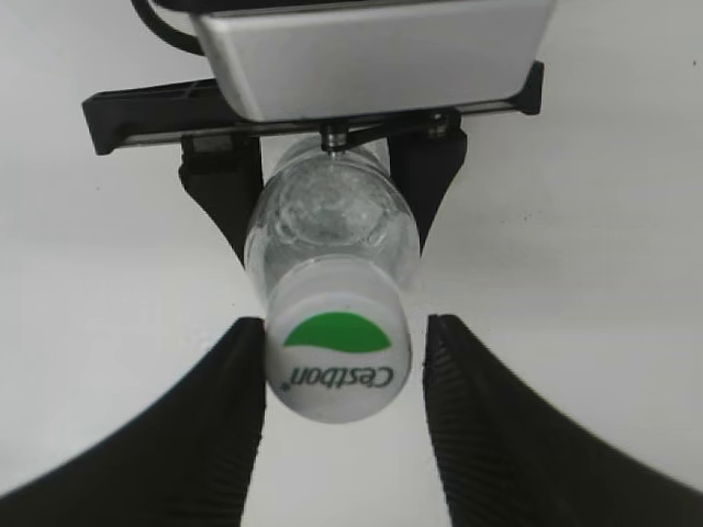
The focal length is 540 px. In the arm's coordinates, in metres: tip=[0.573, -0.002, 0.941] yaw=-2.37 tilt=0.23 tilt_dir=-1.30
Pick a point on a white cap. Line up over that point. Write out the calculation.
White cap: at (337, 356)
Going straight down, the gripper lands at: (348, 356)
Error right in the image ≈ -0.003 m
Error up in the image ≈ 0.004 m
Image right, in the arm's axes = (cos(yaw), sin(yaw)) = (cos(-2.37), sin(-2.37)) = (-0.717, -0.697)
Image up, in the arm's axes = (-sin(yaw), cos(yaw)) = (0.697, -0.717)
Move = error right × image right + error up × image up = -0.003 × (-0.717, -0.697) + 0.004 × (0.697, -0.717) = (0.005, -0.001) m
Target = tip + move = (0.573, -0.002) + (0.005, -0.001) = (0.578, -0.003) m
Length of the move = √(0.005² + (-0.001)²) = 0.005 m
Lined up already (within 0.02 m)? 0.005 < 0.02, so yes
